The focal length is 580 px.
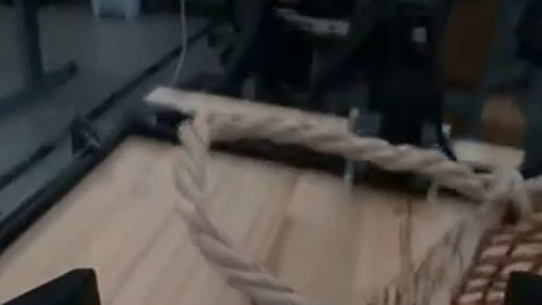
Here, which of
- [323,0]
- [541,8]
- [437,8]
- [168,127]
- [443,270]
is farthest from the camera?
[541,8]

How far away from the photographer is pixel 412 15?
0.404 m

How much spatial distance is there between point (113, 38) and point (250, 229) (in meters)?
3.710

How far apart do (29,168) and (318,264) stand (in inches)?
81.59

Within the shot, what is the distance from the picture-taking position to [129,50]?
387.3 cm

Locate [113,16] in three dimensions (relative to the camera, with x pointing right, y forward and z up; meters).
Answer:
(-1.225, 4.548, 1.042)

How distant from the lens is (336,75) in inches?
15.89

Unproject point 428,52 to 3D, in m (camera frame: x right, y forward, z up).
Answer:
(0.113, 0.422, 0.071)

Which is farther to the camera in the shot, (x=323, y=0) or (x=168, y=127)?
(x=168, y=127)

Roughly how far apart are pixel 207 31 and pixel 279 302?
4.346 metres

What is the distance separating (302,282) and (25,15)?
9.572 feet

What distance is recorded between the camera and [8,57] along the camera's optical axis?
3.515 meters

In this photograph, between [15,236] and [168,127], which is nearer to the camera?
[15,236]

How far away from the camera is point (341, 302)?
0.543 m

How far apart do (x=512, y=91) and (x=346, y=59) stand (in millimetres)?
3186

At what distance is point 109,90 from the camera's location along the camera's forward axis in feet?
10.608

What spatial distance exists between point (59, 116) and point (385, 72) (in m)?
2.679

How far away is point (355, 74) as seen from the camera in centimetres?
41.6

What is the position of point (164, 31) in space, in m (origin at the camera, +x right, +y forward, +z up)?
(-0.784, 4.328, 0.886)

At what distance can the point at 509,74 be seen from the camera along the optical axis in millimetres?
3286

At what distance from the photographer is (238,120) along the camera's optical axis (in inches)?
8.35

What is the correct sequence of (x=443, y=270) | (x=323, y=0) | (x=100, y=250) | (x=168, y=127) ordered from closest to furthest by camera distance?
1. (x=443, y=270)
2. (x=323, y=0)
3. (x=100, y=250)
4. (x=168, y=127)

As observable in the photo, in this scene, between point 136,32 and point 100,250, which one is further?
point 136,32
